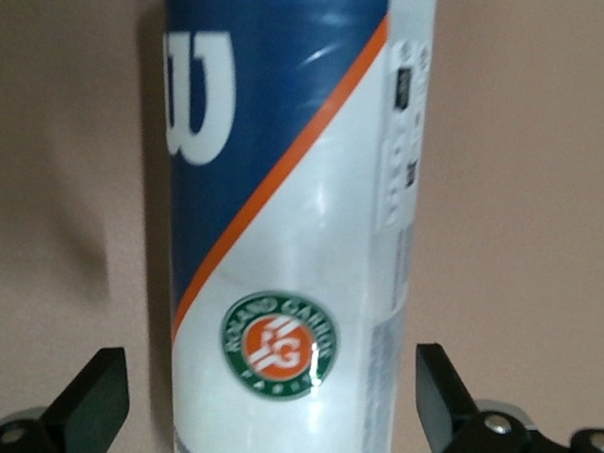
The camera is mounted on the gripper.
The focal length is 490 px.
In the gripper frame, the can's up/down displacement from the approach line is 0.06 metres up.
